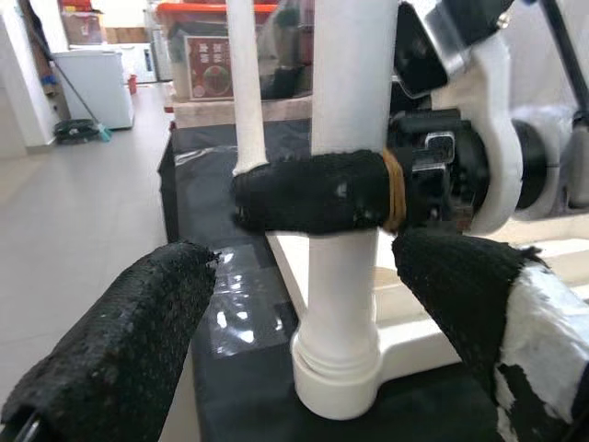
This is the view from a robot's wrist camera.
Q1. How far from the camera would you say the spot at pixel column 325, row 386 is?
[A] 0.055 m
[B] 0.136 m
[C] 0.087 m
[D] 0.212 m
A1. D

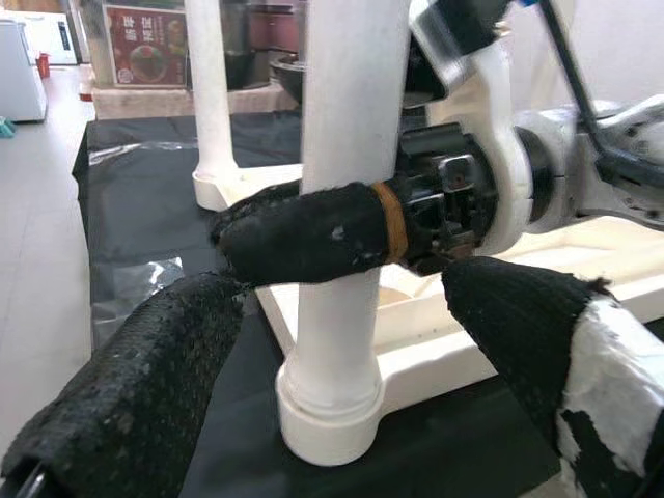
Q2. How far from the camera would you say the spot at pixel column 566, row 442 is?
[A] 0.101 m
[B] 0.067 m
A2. B

